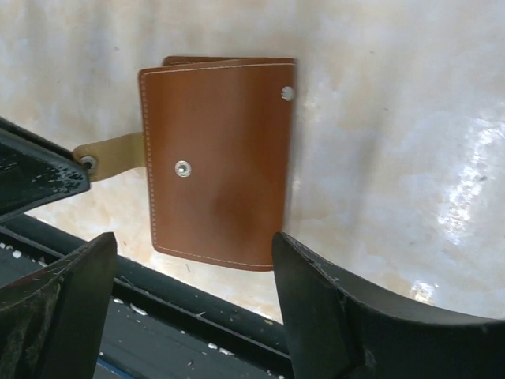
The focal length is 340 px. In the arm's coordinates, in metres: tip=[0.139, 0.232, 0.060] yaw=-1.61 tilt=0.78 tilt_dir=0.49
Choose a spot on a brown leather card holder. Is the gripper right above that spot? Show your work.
Brown leather card holder: pixel (218, 100)
Where the gripper would land: (222, 220)
Error right in the image: about -0.001 m
Error up in the image: about 0.060 m
Image right, in the arm's axes = (cos(yaw), sin(yaw)) = (cos(-1.61), sin(-1.61)) = (-0.039, -0.999)
Image up, in the arm's axes = (-sin(yaw), cos(yaw)) = (0.999, -0.039)
Move = error right * image right + error up * image up = -0.001 * (-0.039, -0.999) + 0.060 * (0.999, -0.039) = (0.060, -0.001) m
Goal = tip + move = (0.139, 0.232) + (0.060, -0.001) = (0.199, 0.231) m
Length of the move = sqrt(0.060^2 + (-0.001)^2) = 0.060 m
Lined up (within 0.02 m)? 0.060 >= 0.02, so no
